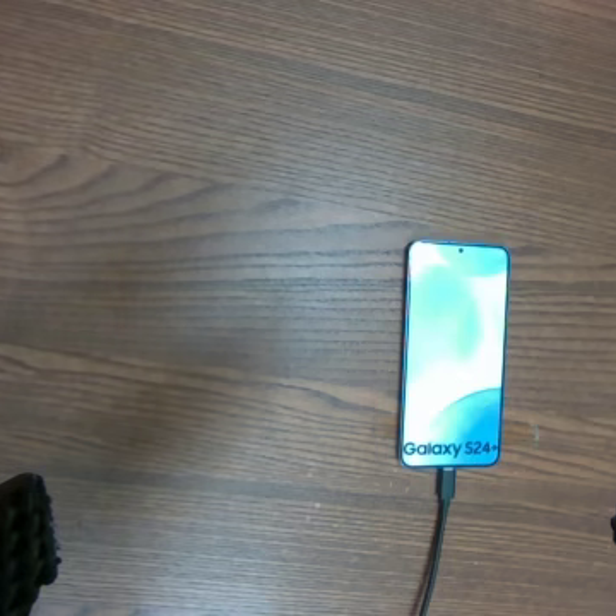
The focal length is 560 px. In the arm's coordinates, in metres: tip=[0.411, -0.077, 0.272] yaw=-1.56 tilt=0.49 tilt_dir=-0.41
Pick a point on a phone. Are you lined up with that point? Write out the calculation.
Phone: pixel (459, 272)
Spot straight below the gripper: (228, 354)
Error right in the image ~ 0.157 m
Error up in the image ~ 0.056 m
Image right, in the arm's axes = (cos(yaw), sin(yaw)) = (cos(-1.56), sin(-1.56)) = (0.011, -1.000)
Image up, in the arm's axes = (-sin(yaw), cos(yaw)) = (1.000, 0.011)
Move = error right * image right + error up * image up = 0.157 * (0.011, -1.000) + 0.056 * (1.000, 0.011) = (0.058, -0.156) m
Goal = tip + move = (0.411, -0.077) + (0.058, -0.156) = (0.469, -0.233) m
Length of the move = sqrt(0.058**2 + (-0.156)**2) = 0.166 m
Lined up (within 0.02 m)? 0.166 >= 0.02, so no
